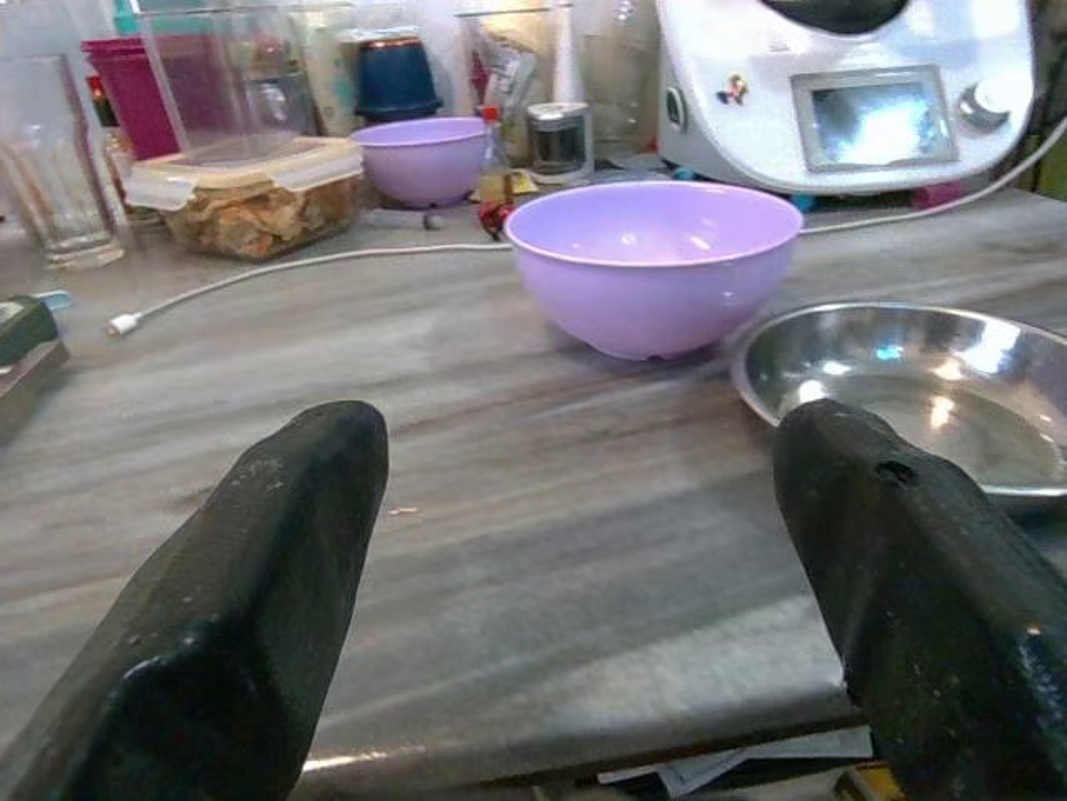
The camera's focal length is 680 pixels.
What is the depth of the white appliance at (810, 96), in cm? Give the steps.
True size: about 28.7 cm
Opposite edges: (661, 96), (1031, 96)
Size in pixels = 1031 - 661 = 370 px
Depth = focal length * true size / size in pixels = 680 * 28.7 / 370 = 52.7 cm
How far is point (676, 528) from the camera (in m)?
0.230
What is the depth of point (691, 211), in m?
0.373
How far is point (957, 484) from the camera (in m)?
0.069
